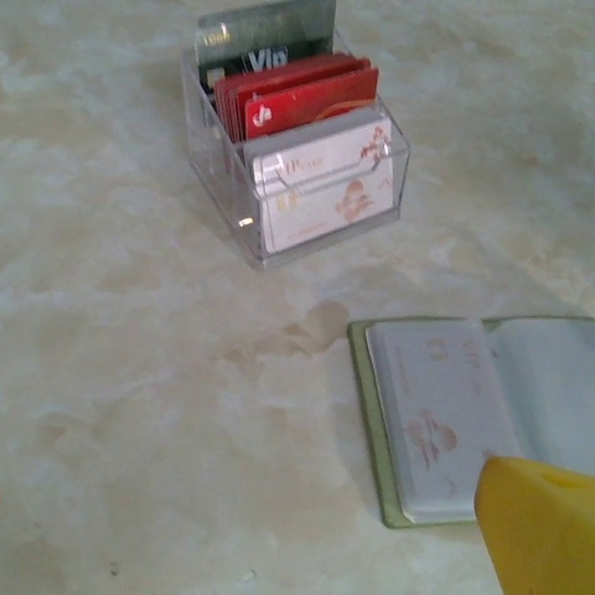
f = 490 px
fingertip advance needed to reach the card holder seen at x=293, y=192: 7.7 inches
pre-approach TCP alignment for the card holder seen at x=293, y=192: 1.2 inches right, 0.3 inches up
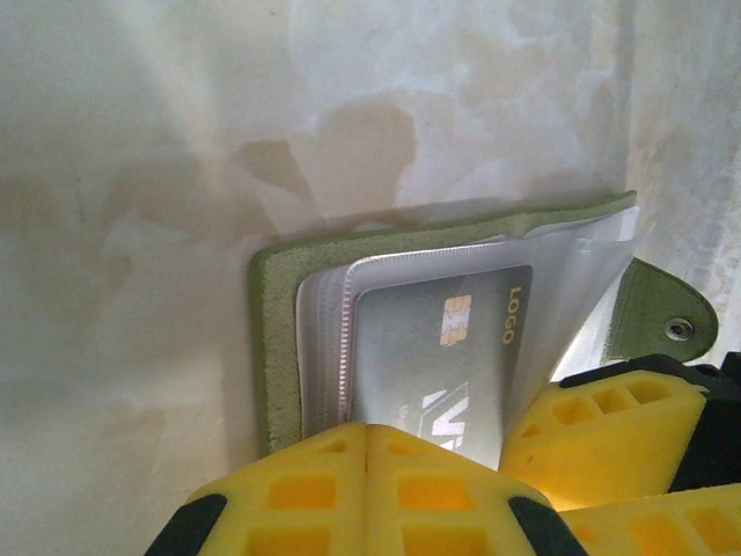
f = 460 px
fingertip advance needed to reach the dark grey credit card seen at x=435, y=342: 0.7 inches
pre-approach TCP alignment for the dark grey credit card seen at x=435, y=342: 0.6 inches right, 0.6 inches up
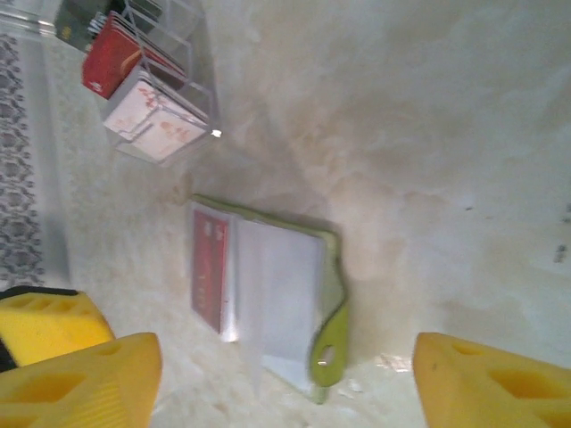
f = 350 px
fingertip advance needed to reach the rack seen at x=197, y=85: 7.9 inches
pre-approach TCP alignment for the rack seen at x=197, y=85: 2.5 inches left, 1.9 inches up
